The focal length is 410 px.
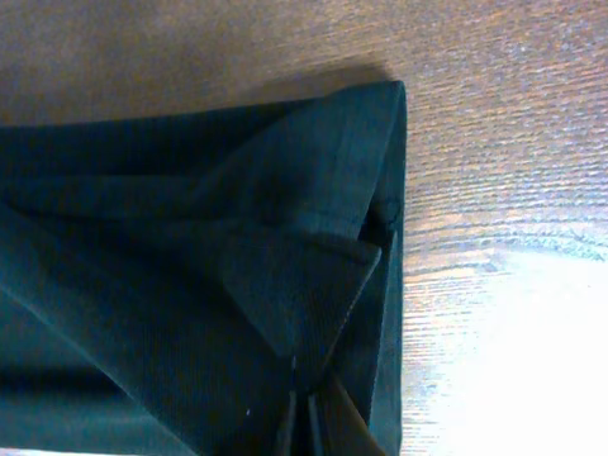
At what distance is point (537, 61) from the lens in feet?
0.55

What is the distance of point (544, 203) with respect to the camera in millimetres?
175

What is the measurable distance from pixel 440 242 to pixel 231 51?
0.13 metres

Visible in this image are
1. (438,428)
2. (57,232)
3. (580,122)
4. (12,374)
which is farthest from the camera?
(12,374)

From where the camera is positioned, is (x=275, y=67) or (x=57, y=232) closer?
(x=275, y=67)

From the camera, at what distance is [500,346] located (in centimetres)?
18.8

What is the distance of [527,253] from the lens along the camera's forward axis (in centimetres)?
18.0

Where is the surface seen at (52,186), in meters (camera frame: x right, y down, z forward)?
(-0.138, -0.023, 0.222)

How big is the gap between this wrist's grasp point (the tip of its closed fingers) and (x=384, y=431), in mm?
128

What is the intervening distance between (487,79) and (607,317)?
11.4cm

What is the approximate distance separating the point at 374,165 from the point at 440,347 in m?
0.09

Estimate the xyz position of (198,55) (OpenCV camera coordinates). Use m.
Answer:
(-0.052, -0.085, 0.199)

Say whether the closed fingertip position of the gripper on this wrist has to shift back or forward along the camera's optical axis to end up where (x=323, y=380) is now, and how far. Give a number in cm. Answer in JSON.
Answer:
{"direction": "back", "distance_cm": 1.7}

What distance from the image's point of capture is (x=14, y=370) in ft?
0.82

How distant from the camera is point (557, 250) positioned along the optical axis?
17.7cm

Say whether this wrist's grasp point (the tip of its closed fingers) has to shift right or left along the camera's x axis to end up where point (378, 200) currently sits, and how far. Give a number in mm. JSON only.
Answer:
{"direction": "right", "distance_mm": 34}

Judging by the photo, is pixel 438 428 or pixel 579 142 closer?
pixel 579 142

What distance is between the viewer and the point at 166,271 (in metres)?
0.21

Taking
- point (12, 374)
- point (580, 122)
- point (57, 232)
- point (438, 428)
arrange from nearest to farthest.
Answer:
point (580, 122) → point (438, 428) → point (57, 232) → point (12, 374)

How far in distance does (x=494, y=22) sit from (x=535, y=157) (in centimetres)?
5.9

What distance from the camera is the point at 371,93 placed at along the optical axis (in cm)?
18.1

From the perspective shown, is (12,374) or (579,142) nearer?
(579,142)

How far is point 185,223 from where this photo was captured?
0.675 ft

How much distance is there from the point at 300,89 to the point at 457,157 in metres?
0.08

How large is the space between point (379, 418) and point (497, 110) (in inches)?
5.92

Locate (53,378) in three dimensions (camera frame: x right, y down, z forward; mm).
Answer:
(-149, 90, 242)

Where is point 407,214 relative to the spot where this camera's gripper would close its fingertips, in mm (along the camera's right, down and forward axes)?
(48, -41, 93)
